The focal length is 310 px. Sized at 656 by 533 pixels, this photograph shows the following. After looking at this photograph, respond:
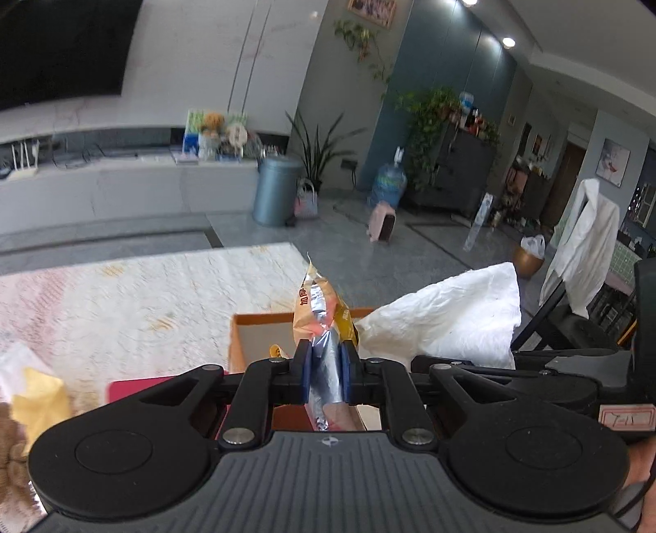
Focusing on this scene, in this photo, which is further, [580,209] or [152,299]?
[580,209]

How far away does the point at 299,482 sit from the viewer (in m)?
0.050

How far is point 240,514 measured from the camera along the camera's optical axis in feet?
0.139

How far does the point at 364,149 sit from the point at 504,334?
8.719 ft

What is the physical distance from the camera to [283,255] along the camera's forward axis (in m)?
0.721

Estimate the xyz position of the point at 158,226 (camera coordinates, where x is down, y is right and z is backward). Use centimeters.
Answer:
(-29.9, -96.9, -155.1)

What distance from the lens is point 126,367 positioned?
13.73 inches

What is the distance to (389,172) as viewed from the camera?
2592mm

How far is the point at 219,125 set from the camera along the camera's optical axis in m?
1.694

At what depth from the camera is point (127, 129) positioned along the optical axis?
1.430 m

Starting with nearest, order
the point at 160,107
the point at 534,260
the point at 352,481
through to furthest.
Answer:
the point at 352,481
the point at 160,107
the point at 534,260

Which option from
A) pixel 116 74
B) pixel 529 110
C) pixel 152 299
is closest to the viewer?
pixel 152 299

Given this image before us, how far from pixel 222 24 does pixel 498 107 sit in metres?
3.540

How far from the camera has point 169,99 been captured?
4.781 ft

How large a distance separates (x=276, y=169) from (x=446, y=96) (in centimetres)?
193.3

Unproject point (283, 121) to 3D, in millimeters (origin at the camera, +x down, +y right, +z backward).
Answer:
(-1122, -314, -1986)

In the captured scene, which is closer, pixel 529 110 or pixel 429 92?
pixel 429 92

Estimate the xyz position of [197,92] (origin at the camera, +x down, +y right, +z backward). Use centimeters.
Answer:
(-116.0, -80.6, -153.2)

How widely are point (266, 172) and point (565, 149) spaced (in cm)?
583.0

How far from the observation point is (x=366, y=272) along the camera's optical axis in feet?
5.527

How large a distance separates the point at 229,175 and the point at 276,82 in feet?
2.467

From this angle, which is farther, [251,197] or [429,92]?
[429,92]

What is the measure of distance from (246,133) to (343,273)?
1138mm
